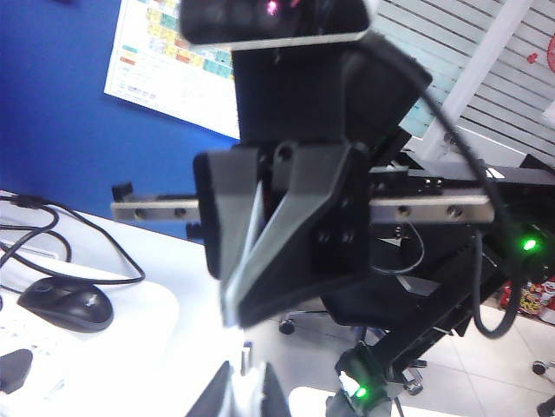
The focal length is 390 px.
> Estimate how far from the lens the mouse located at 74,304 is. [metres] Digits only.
0.474
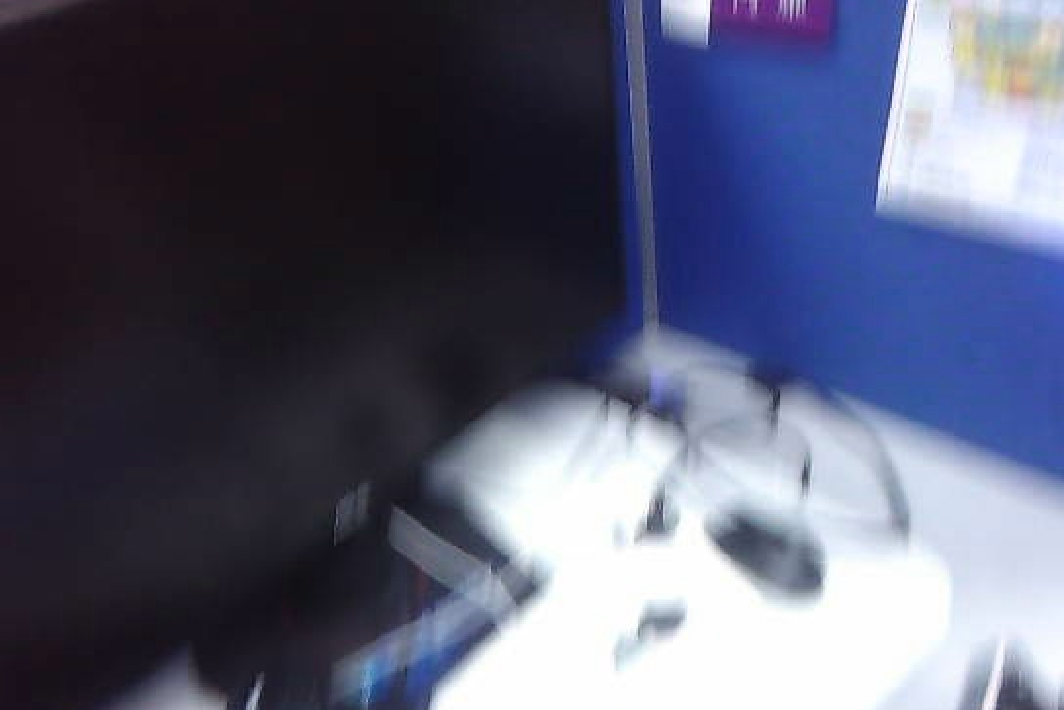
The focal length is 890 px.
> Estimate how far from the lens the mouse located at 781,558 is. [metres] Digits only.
0.694
